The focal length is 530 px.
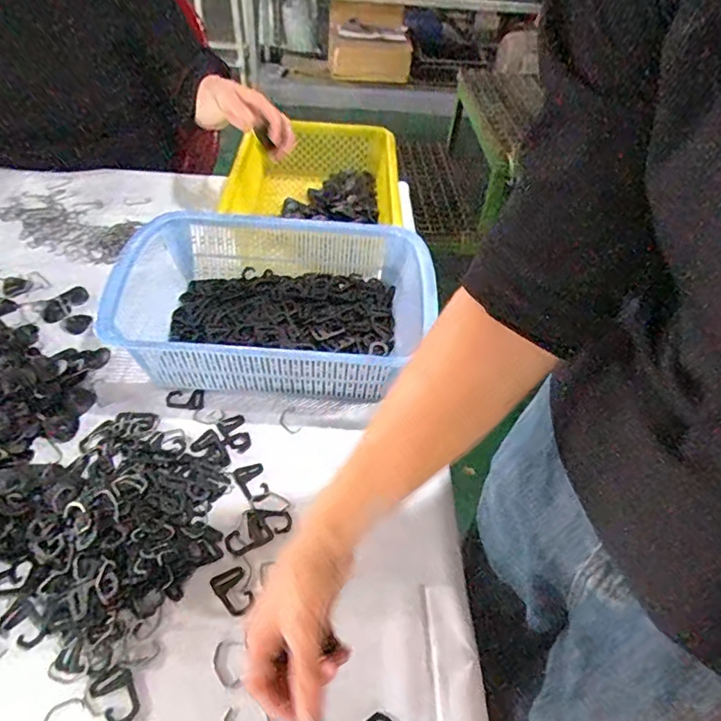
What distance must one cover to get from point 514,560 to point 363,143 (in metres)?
0.778

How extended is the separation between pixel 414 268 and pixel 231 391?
27.9 centimetres

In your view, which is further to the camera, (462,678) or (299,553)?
(462,678)

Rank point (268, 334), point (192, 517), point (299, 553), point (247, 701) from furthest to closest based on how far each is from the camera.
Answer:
point (268, 334) → point (192, 517) → point (247, 701) → point (299, 553)

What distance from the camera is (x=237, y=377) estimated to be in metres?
0.582

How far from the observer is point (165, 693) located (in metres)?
0.393

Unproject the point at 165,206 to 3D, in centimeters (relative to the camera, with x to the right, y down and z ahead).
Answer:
(-33.9, -26.7, 93.0)

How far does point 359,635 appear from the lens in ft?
1.413

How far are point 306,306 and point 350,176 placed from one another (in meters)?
0.392

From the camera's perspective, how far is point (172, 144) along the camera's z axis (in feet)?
3.407

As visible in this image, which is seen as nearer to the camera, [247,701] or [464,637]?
[247,701]

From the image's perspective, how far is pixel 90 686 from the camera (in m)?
0.391

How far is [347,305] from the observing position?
69.2 cm

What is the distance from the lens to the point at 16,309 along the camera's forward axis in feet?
2.233

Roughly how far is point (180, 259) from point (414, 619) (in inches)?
20.27

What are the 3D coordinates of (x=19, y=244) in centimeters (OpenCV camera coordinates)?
(-50.5, -17.1, 78.3)

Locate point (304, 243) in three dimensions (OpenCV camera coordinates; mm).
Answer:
(-76, -157, 725)

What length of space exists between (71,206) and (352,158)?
0.482m

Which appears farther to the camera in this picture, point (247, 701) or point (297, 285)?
point (297, 285)

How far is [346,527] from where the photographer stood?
0.340 metres

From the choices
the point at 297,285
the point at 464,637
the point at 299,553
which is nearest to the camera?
the point at 299,553

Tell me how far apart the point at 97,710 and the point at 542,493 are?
373 millimetres

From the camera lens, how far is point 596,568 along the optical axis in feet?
1.116
